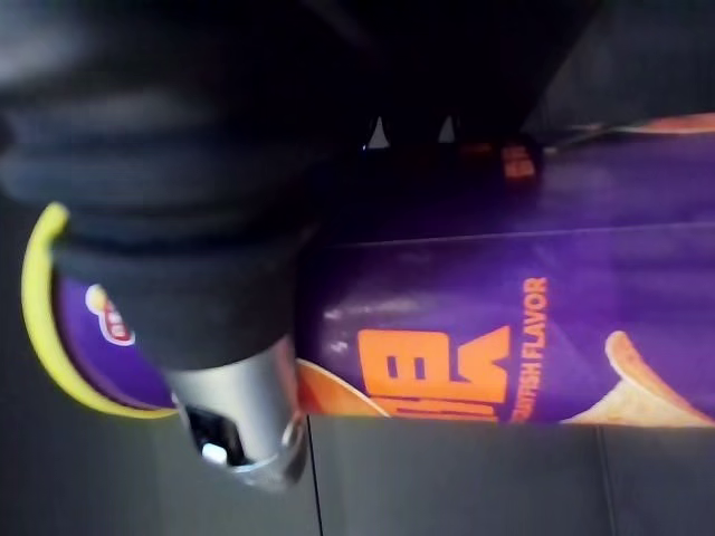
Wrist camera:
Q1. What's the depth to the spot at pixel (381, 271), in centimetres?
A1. 7.0

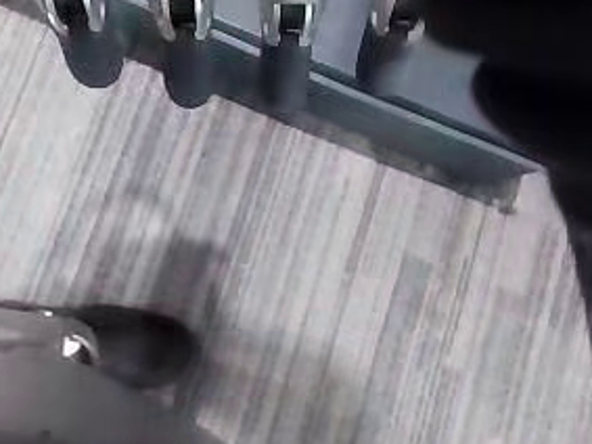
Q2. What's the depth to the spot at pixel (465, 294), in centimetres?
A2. 63.3

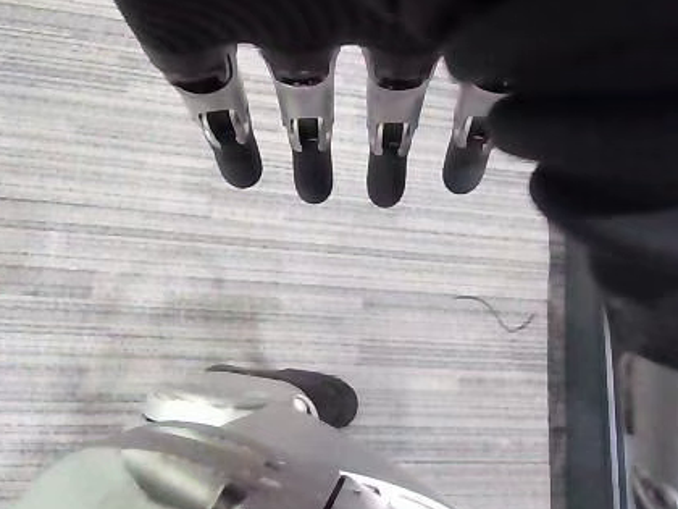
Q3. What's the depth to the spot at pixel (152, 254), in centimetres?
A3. 59.2

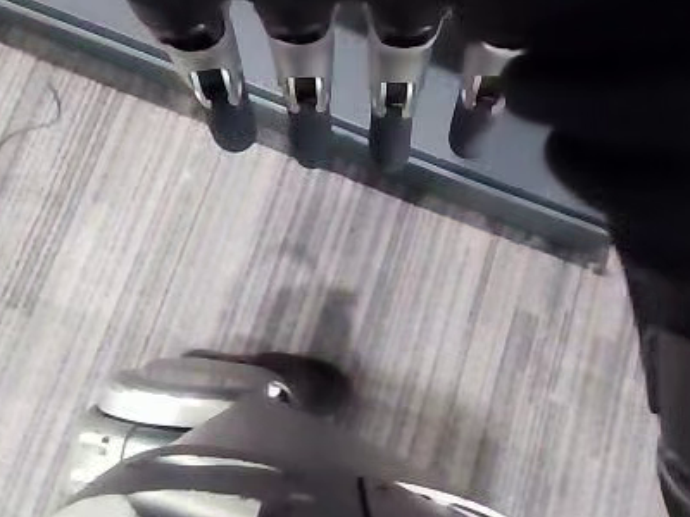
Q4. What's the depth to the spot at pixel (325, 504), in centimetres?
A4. 13.7

